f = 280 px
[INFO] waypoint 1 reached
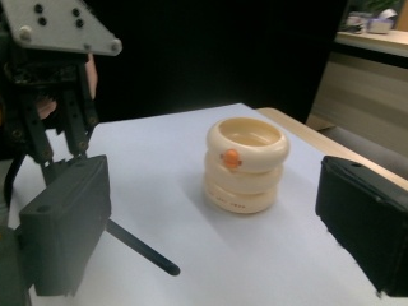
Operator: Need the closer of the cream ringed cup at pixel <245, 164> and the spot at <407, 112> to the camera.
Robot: The cream ringed cup at pixel <245, 164> is nearer.
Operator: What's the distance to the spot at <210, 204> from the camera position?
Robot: Around 374 mm.
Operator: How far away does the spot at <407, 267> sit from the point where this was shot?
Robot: Depth: 69 mm.
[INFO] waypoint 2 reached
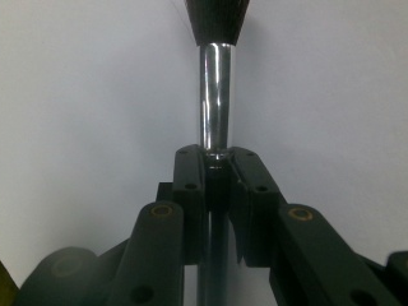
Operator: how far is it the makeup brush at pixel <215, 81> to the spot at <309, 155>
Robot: roughly 56 mm
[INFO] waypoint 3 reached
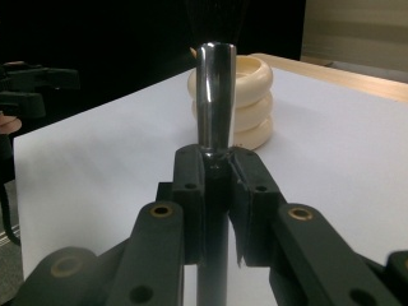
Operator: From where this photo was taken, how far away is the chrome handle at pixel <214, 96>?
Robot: 82 mm or so.
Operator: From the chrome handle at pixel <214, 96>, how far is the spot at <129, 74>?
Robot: Roughly 909 mm.
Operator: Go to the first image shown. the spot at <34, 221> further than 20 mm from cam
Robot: Yes.
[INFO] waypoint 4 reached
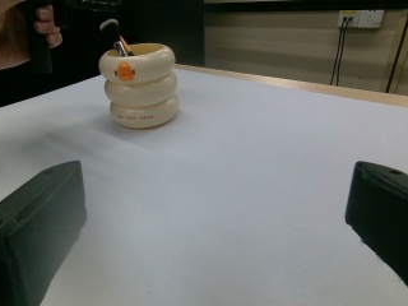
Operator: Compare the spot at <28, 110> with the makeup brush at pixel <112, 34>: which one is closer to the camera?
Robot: The closer one is the makeup brush at pixel <112, 34>.
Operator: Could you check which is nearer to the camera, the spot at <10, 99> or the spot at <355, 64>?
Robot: The spot at <10, 99> is closer to the camera.
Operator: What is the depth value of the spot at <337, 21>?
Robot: Maybe 1330 mm.
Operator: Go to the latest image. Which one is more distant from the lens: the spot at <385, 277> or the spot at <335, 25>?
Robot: Farther: the spot at <335, 25>
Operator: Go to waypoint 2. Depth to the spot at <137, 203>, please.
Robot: That's 129 mm.
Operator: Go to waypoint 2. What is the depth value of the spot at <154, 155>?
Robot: 128 mm from the camera.
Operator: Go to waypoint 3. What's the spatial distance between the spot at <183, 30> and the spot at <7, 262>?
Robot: Just about 1271 mm.
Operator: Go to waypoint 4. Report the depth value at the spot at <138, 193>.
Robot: 269 mm, roughly.
